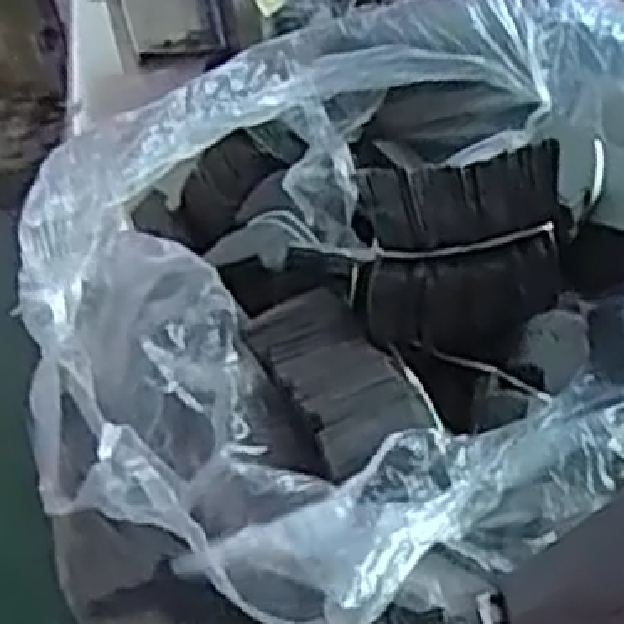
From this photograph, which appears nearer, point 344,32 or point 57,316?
point 57,316

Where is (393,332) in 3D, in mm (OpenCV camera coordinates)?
(41, 11, 577)

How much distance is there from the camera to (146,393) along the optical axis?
0.587 meters

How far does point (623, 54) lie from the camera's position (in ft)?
2.064

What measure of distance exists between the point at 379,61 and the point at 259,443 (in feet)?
0.768

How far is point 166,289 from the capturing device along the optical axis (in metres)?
0.610

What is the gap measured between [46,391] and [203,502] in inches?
4.43

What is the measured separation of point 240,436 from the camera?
1.810 ft

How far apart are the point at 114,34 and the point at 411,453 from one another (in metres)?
0.673

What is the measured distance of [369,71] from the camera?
25.85 inches

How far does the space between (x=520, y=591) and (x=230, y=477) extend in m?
0.149

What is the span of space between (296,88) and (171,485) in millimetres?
246

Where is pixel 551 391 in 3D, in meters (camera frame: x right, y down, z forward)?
(0.126, 0.042, 0.600)

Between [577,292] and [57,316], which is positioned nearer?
[57,316]

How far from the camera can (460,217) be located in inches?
21.84

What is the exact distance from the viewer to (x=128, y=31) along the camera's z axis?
3.553 feet

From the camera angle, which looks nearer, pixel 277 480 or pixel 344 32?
pixel 277 480

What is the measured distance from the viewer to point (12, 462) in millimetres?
1696

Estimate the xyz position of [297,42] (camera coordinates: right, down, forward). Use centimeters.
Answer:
(-0.8, -16.4, 70.4)

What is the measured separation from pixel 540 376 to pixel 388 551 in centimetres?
16.6

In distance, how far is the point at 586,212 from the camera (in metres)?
0.616
